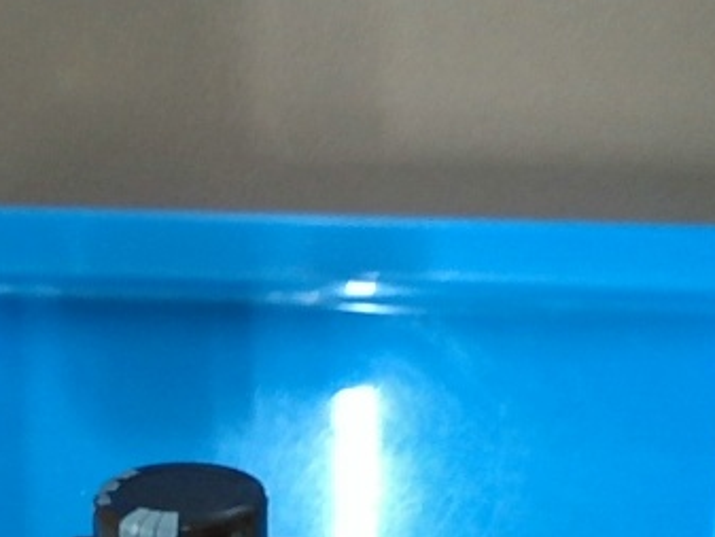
Estimate the real-world distance between the point at [43, 128] and the point at [482, 136].
Options: 16.0 cm | 10.6 cm
10.6 cm

Give me the range from the camera to the point at [208, 306].
Options: 5.4 cm | 20.0 cm | 2.8 cm | 10.4 cm
20.0 cm

Depth to the point at [569, 145], please.
Options: 21.0 cm | 14.5 cm
21.0 cm

What's the camera's distance to the point at [329, 139]?
Options: 37.9 cm | 71.3 cm | 20.1 cm
20.1 cm

What's the camera depth reading for the point at [43, 128]?
Options: 3.0 cm | 19.1 cm | 10.3 cm | 5.5 cm
19.1 cm

Depth reading at the point at [620, 306]?
Options: 5.5 cm | 13.6 cm | 21.4 cm | 8.7 cm
21.4 cm

What's the 3D distance the point at [208, 306] to the point at [329, 139]?
Options: 2.1 cm | 5.0 cm | 3.2 cm | 1.3 cm
5.0 cm

Not the pixel distance, the real one: how far is the point at [569, 145] from the point at [620, 306]?
Options: 4.2 cm | 1.9 cm
4.2 cm

